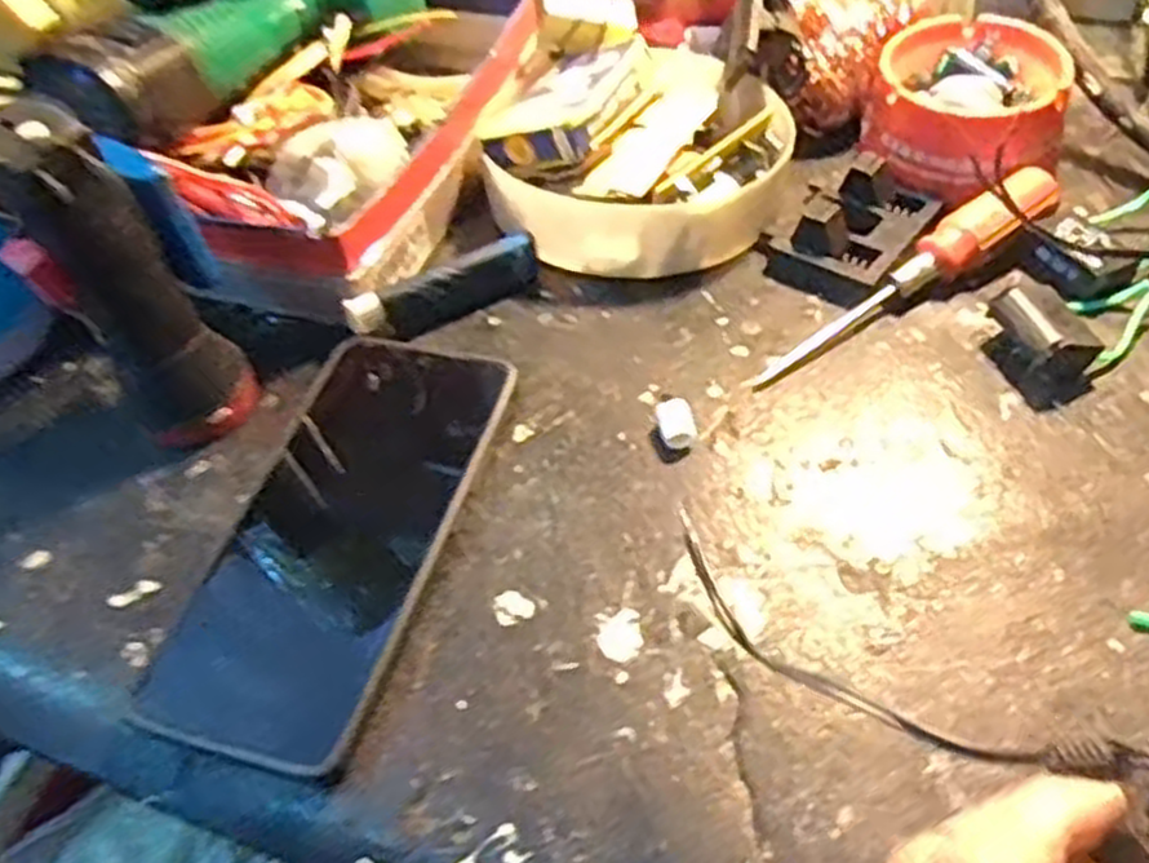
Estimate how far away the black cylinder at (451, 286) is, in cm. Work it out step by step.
Opposite edges: (349, 327), (535, 253)
Actual size across the line of sight ≈ 8.2 cm
Size in pixels = √((535 - 349)² + (327 - 253)²) = 200 px
Focal length ≈ 970 px
Distance from the camera = focal length · actual size / size in pixels = 970 · 8.2 / 200 = 39.8 cm
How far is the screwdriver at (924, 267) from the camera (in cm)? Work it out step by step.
Opposite edges: (747, 384), (1056, 179)
Actual size across the line of sight ≈ 14.5 cm
Size in pixels = √((1056 - 747)² + (384 - 179)²) = 371 px
Distance from the camera = focal length · actual size / size in pixels = 970 · 14.5 / 371 = 37.9 cm
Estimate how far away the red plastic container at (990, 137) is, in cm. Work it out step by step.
Opposite edges: (864, 109), (1067, 109)
Actual size across the line of sight ≈ 8.9 cm
Size in pixels = 1067 - 864 = 203 px
Distance from the camera = focal length · actual size / size in pixels = 970 · 8.9 / 203 = 42.5 cm
